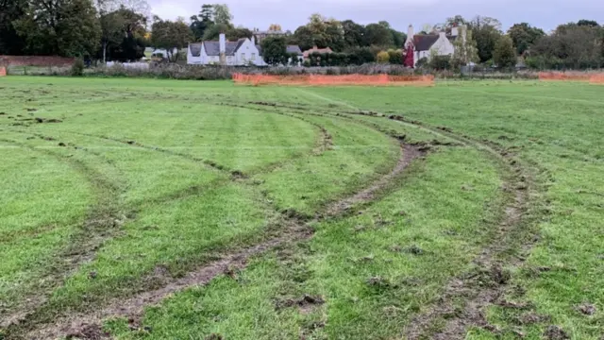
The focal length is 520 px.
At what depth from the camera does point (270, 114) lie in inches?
799

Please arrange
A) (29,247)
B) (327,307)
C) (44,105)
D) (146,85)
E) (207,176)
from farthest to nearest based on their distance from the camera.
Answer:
(146,85), (44,105), (207,176), (29,247), (327,307)

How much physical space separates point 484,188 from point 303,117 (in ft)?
37.4

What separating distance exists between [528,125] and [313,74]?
136 ft

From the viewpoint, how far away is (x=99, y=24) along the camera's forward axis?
79.9 m

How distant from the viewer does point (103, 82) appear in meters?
43.0

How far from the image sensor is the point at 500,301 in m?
4.74

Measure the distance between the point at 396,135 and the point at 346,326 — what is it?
36.7 feet

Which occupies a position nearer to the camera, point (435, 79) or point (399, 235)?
point (399, 235)

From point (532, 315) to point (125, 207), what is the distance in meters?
5.57

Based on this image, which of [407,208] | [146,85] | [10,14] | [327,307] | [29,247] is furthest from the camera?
[10,14]

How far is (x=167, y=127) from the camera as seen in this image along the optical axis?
15.8 meters

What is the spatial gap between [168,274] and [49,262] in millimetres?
1352

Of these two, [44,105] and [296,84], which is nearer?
[44,105]

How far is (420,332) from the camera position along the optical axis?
13.9 feet

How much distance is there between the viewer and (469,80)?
5612cm

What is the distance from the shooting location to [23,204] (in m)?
7.44

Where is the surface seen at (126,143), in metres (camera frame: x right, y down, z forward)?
(-4.42, -0.68, 13.04)

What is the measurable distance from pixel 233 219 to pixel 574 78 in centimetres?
5887

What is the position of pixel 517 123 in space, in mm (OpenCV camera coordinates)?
(7143, -1547, 17125)

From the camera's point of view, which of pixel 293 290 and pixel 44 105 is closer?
pixel 293 290

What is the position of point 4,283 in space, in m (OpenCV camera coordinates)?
(-2.87, 1.09, 4.98)

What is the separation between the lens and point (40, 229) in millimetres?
6430
